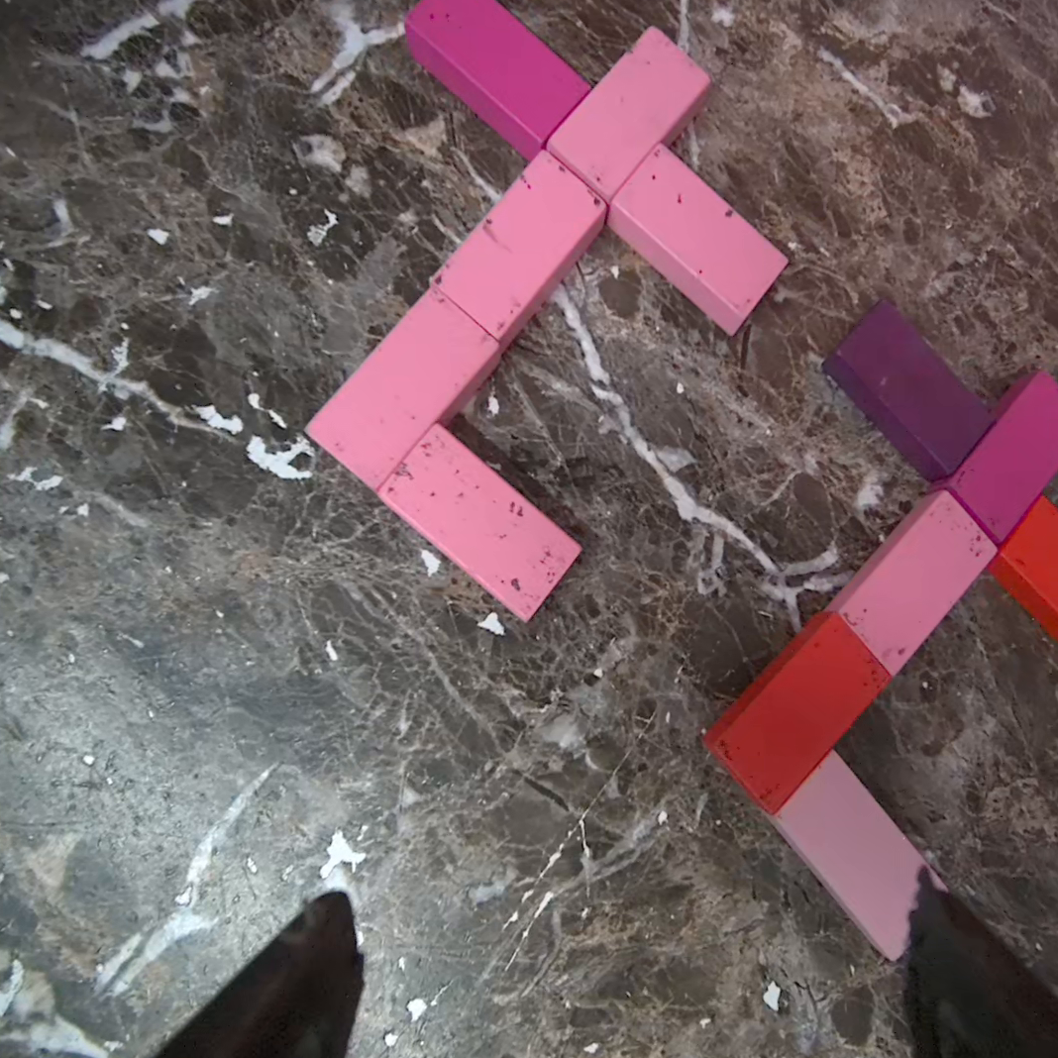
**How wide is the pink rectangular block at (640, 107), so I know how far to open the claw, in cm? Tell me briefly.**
Edge to edge, the pink rectangular block at (640, 107) spans 3 cm.

